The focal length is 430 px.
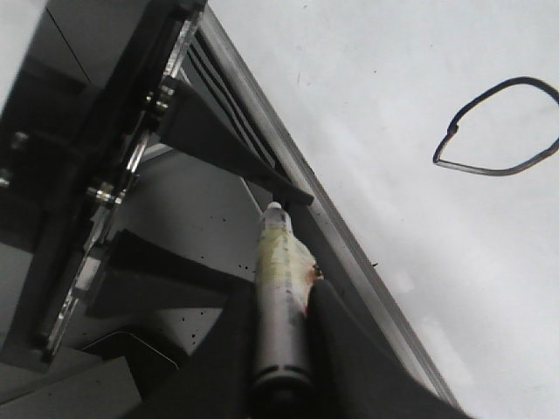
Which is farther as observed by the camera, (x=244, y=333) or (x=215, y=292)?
(x=215, y=292)

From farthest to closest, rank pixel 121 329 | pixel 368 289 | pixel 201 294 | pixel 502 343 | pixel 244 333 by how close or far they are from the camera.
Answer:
pixel 121 329
pixel 368 289
pixel 502 343
pixel 201 294
pixel 244 333

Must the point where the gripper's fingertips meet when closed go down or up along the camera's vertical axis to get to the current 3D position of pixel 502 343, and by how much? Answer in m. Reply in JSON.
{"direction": "down", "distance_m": 0.044}

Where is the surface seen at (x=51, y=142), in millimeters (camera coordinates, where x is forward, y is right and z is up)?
(135, -72, 18)

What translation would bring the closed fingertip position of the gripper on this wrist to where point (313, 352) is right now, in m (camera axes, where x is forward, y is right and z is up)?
(-0.025, 0.006, -0.001)

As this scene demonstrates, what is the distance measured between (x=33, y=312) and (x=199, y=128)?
0.087 meters

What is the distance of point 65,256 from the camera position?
0.505ft

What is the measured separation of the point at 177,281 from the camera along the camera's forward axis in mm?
163

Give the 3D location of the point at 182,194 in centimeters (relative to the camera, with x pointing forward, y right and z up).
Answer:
(126.1, -29.7, 1.8)

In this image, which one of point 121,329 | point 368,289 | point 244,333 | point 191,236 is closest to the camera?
point 244,333

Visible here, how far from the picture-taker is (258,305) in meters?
0.113

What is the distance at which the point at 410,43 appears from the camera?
0.778ft

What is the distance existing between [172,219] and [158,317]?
274mm

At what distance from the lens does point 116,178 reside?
0.160m

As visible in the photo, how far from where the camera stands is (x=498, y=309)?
22.8 cm

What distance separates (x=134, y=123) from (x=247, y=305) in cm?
9.2

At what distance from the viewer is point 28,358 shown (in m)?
0.153

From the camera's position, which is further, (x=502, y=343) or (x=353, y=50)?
(x=353, y=50)

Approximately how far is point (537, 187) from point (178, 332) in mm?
1041

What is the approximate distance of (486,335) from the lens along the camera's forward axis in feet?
0.769

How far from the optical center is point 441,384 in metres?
0.258

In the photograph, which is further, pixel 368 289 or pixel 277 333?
pixel 368 289

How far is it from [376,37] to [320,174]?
9.6 cm

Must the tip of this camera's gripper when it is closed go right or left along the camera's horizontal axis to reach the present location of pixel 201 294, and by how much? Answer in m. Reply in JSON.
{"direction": "left", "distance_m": 0.033}

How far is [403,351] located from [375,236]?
7.3cm

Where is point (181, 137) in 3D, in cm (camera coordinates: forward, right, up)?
(15.4, -3.7, 2.3)

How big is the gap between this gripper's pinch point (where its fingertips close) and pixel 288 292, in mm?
6
